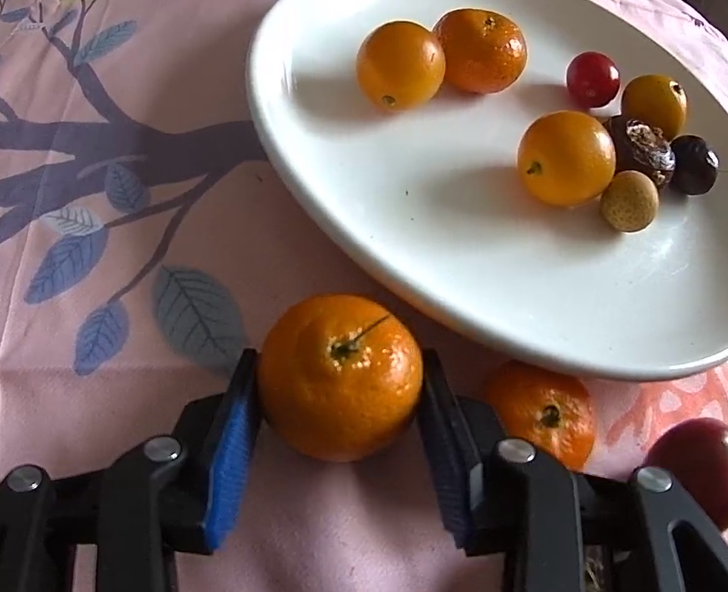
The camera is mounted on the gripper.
> how far away is the surface at (412, 260) from the camera in this shot
Give it in inches. Round it.
It's about 6 inches away.
> Do you think the surface at (228, 37) or the surface at (485, 487) is closer to the camera?
The surface at (485, 487) sits closer.
> how far apart the surface at (498, 463) and the surface at (52, 269)
Give it in inches. Round it.
Around 6 inches, point to point.
> Distance of the surface at (52, 269) from the lens? Give it in inches. Round it.
5 inches.
